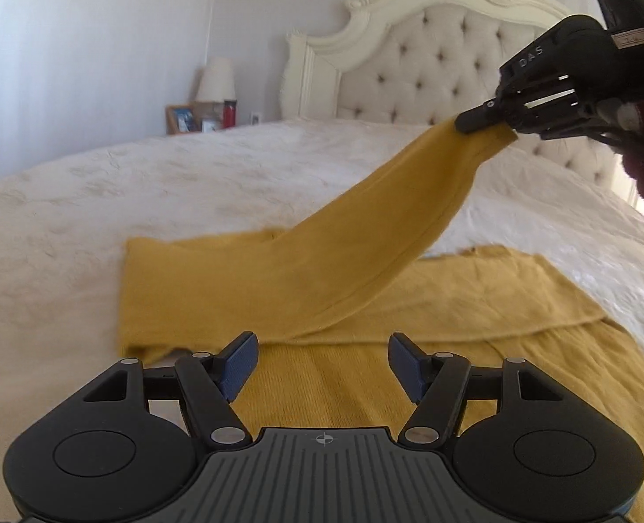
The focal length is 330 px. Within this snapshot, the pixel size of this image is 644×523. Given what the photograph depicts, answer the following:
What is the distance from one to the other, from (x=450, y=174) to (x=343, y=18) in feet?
4.853

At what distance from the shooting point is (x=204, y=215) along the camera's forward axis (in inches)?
14.47

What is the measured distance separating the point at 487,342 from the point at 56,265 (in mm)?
387

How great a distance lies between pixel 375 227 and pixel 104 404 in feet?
0.700

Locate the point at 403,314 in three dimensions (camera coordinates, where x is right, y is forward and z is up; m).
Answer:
(0.063, 0.248, -0.041)

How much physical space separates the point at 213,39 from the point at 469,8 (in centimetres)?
135.7

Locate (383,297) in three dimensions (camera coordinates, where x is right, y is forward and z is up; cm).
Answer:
(5.1, 26.6, -3.0)

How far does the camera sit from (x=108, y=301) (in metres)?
0.210

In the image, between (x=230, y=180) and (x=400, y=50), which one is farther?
(x=400, y=50)

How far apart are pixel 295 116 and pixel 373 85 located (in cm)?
40.2

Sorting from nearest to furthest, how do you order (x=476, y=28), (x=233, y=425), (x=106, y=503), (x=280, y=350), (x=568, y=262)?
1. (x=106, y=503)
2. (x=233, y=425)
3. (x=280, y=350)
4. (x=568, y=262)
5. (x=476, y=28)

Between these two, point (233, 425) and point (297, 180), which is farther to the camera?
point (297, 180)

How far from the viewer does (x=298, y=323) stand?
0.715 feet

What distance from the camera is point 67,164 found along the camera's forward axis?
0.446m

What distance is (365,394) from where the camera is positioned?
17.5 cm

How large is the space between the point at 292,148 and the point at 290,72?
31.30 inches

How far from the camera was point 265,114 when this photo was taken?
1.583 m

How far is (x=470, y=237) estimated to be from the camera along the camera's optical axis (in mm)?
437

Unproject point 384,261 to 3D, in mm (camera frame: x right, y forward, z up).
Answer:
(46, 237, 0)

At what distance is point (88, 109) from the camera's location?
1.000 m

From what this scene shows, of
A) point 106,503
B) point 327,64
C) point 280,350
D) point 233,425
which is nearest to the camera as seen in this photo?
point 106,503

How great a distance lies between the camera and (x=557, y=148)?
1.078 m

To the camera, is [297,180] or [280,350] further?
[297,180]
